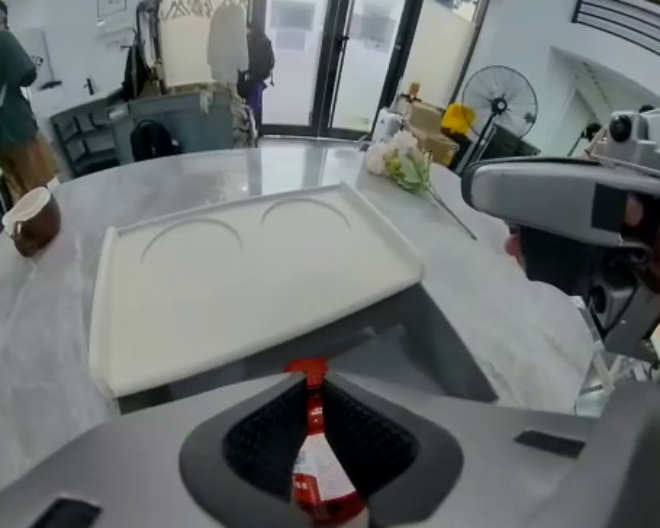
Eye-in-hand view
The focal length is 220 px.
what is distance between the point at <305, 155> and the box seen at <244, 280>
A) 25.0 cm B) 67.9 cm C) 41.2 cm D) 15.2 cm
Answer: C)
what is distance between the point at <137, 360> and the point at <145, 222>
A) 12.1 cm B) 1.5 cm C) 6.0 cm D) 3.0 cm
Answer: A)
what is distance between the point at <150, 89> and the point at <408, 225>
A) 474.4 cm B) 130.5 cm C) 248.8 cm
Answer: C)
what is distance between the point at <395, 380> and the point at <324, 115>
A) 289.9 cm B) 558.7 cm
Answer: A)
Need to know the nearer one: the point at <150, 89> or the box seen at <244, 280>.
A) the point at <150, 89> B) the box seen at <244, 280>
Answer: B)
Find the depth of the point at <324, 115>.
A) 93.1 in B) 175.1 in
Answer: A)
